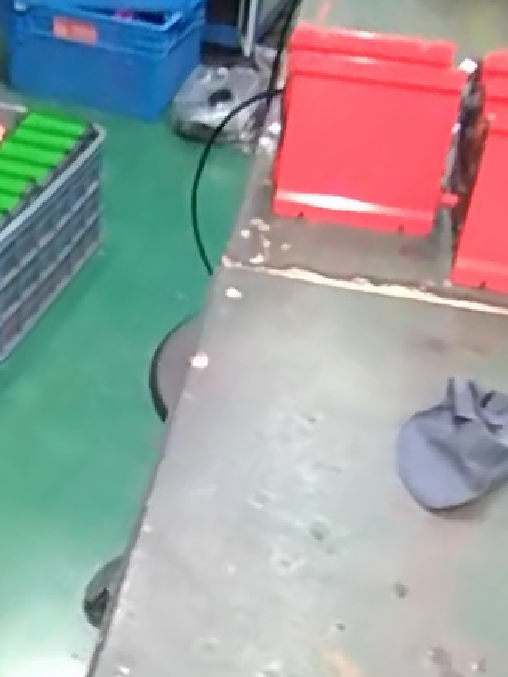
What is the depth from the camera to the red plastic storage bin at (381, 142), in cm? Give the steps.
Edge pixels: (380, 34), (356, 227)
Physical span parallel to the image plane ≈ 20.8 cm
Apparent span = √((380 - 356)² + (227 - 34)²) = 194 px
Focal length ≈ 890 px
Distance from the camera = focal length × physical span / apparent span = 890 × 20.8 / 194 = 95.4 cm
